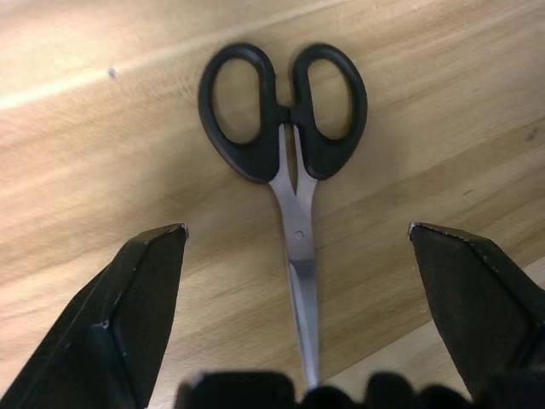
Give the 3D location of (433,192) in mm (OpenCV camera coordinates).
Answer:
(70, -6, 144)

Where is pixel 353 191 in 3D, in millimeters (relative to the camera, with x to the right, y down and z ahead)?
(33, -6, 138)

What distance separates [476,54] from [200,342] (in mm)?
174

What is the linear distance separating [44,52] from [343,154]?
118mm

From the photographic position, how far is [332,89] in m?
0.139

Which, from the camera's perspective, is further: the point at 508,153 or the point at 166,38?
the point at 508,153

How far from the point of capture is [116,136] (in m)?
0.123

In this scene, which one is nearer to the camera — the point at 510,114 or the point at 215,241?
the point at 215,241

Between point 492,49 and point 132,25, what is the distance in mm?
159

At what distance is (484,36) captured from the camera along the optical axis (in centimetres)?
15.5

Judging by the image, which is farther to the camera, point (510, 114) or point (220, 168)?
point (510, 114)

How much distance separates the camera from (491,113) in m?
0.153

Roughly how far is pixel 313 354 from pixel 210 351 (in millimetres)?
40

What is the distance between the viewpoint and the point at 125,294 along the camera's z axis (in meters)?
0.066

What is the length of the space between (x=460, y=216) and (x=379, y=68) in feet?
0.242

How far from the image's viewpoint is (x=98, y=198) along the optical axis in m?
0.121

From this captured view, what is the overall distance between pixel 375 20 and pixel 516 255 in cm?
12.3

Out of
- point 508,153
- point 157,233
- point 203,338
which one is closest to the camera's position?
point 157,233

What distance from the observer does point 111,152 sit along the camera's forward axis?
0.122 meters

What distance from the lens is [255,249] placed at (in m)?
0.129

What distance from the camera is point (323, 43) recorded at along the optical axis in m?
0.137

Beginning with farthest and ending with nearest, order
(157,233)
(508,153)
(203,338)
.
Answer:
(508,153) → (203,338) → (157,233)

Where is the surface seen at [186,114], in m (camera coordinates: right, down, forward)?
(-0.033, -0.035, 0.128)
